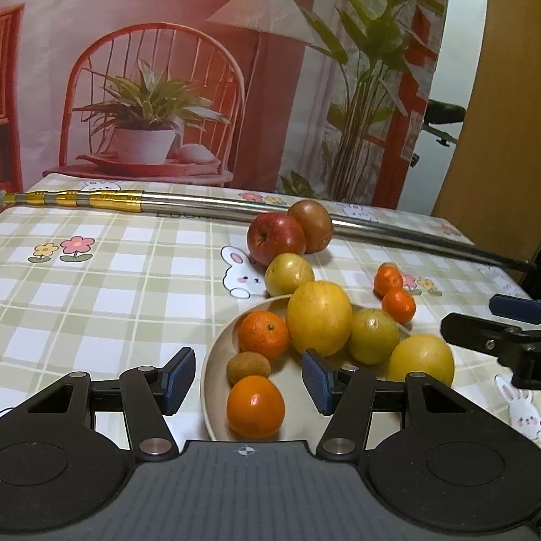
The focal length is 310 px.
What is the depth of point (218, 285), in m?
0.308
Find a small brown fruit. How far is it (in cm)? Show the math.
Location: (248, 366)
Opposite edges: (226, 372), (268, 361)
Apparent span = √((268 − 226)² + (372 − 361)²) = 43 px
Actual span ≈ 2.9 cm
Distance = focal length × actual span / apparent span = 310 × 2.9 / 43 = 20.9 cm
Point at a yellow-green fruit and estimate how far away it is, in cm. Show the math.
Location: (288, 274)
Opposite edges: (265, 286), (307, 261)
Apparent span = √((307 − 265)² + (286 − 261)²) = 49 px
Actual span ≈ 4.6 cm
Distance = focal length × actual span / apparent span = 310 × 4.6 / 49 = 29.1 cm
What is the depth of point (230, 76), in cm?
57.1
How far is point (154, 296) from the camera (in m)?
0.279
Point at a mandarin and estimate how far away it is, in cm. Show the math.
Location: (264, 334)
Opposite edges: (237, 325), (290, 342)
Apparent span = √((290 − 237)² + (342 − 325)²) = 56 px
Actual span ≈ 4.0 cm
Distance = focal length × actual span / apparent span = 310 × 4.0 / 56 = 22.1 cm
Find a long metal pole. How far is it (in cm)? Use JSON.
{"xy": [210, 204], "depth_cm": 41.1}
